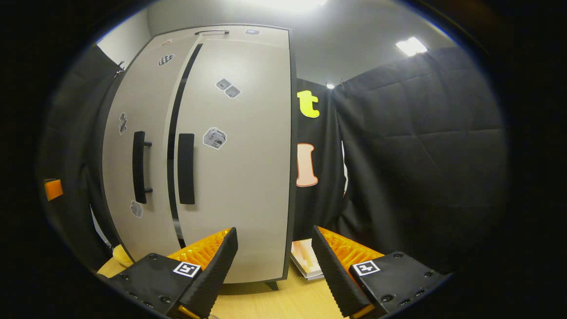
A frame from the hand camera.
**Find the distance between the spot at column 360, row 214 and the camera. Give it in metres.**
Approximately 0.863 m.

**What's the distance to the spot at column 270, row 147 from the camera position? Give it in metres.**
Approximately 0.311 m.

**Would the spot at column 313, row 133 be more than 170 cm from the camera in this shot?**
No.

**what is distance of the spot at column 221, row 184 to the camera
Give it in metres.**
Approximately 0.263 m.

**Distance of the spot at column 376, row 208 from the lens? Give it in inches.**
Approximately 29.5 in.

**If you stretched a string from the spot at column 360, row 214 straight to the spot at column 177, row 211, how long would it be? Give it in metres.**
Approximately 0.997 m.

